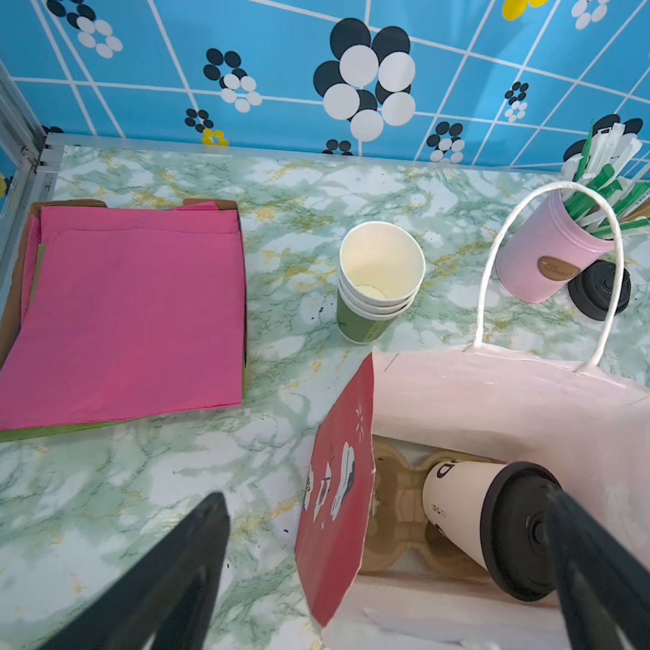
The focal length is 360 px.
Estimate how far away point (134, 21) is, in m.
0.44
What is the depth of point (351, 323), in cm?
41.0
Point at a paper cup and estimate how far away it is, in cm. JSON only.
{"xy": [382, 255], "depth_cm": 39.3}
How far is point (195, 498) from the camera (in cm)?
36.4
